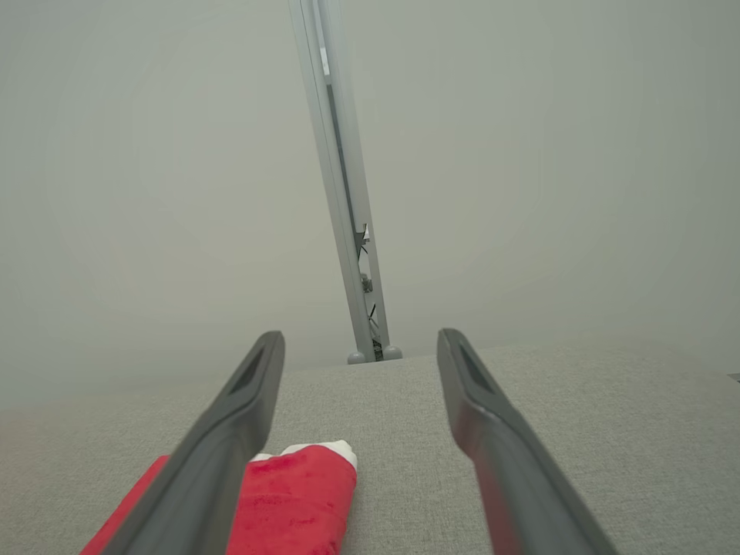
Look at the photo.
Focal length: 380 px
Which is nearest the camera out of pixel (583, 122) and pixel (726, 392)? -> Pixel (726, 392)
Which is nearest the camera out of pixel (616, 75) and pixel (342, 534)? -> Pixel (342, 534)
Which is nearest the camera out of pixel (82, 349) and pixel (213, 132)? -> Pixel (213, 132)
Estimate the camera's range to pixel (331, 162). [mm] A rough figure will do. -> 682 millimeters
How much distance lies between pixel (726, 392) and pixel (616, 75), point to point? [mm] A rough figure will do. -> 520 millimeters
